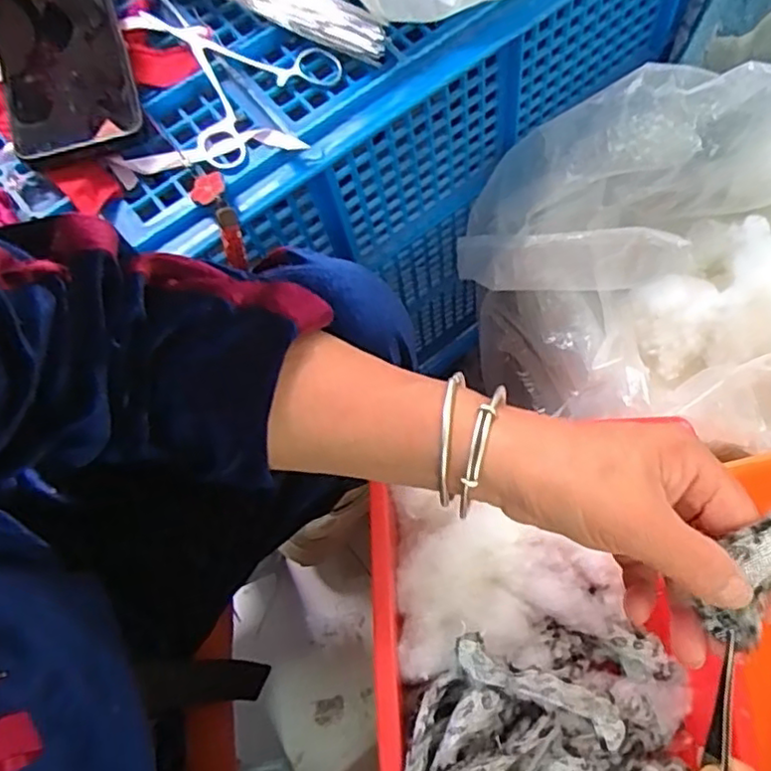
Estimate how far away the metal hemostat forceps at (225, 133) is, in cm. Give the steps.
Edges: (126, 16), (306, 149)
True size ~ 15.3 cm
Size in pixels = sqrt((306 - 126)**2 + (149 - 16)**2) = 224 px
Focal length ~ 640 px
Distance = focal length * true size / size in pixels = 640 * 15.3 / 224 = 43.7 cm
